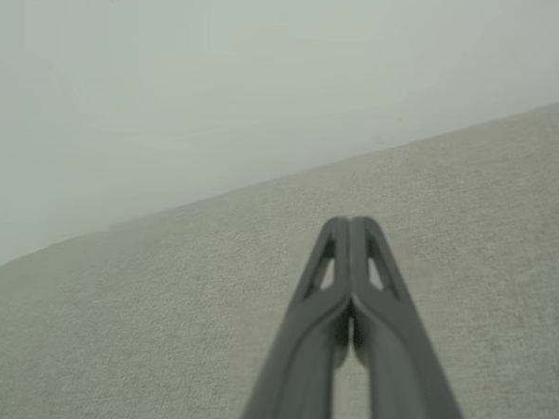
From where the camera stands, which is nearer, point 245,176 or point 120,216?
point 245,176

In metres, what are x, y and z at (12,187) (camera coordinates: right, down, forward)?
(-0.482, -0.041, 0.904)

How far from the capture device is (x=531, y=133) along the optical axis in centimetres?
38.1

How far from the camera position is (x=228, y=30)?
0.627m

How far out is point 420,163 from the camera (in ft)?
1.365

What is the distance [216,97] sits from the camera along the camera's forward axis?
26.93 inches

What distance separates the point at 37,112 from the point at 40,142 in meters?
0.056

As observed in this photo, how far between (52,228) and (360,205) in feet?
2.408

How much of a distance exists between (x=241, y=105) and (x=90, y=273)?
0.304m

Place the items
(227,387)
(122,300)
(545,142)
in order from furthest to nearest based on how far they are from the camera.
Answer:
(122,300), (545,142), (227,387)

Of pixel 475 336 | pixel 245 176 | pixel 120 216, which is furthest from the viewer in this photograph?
pixel 120 216

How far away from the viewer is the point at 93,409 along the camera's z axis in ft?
1.092

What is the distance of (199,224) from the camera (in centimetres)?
52.0

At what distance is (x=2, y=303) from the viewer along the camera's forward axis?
579 mm

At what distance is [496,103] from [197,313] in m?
0.464

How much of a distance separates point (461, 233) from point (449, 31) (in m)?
0.354

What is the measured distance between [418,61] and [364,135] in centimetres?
12.8

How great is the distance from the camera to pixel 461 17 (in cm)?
53.5

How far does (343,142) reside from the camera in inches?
26.22

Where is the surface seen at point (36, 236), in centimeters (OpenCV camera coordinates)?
(-46.9, 5.2, 96.3)

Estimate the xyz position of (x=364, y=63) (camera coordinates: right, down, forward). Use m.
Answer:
(0.112, -0.195, 0.597)

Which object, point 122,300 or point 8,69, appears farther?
point 8,69

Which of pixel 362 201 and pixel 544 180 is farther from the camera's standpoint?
pixel 362 201
